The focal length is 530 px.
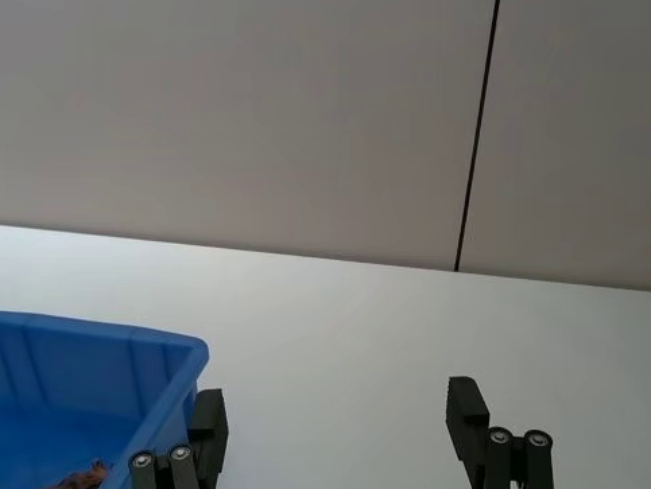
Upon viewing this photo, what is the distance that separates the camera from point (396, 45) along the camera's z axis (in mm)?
482

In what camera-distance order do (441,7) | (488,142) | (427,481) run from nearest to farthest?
(427,481), (441,7), (488,142)

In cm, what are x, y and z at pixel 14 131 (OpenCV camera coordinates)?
(-34.4, -12.5, 58.4)

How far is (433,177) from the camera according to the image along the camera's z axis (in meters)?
0.531

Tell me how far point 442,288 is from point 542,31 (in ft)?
0.804

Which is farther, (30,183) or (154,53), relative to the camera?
(30,183)

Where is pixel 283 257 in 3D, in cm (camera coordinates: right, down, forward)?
(-4.5, 1.5, 57.4)

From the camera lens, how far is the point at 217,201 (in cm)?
58.5

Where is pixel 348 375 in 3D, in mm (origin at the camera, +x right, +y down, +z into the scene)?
(18, 103, 413)

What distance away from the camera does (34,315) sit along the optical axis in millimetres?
346

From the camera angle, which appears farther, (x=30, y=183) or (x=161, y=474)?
(x=30, y=183)

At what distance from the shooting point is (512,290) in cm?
52.3

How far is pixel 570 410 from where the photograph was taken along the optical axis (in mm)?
382

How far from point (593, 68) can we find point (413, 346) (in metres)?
0.286

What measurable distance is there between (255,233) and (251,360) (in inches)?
7.92

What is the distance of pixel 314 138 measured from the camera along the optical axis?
0.534m

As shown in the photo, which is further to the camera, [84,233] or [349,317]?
[84,233]

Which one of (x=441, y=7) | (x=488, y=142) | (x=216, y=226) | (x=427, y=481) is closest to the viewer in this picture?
(x=427, y=481)

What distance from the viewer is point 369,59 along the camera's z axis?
1.615ft

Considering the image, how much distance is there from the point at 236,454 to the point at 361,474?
0.082m

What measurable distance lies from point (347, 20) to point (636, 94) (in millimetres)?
261

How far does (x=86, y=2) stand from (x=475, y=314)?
18.58 inches

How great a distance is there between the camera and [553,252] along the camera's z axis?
545mm
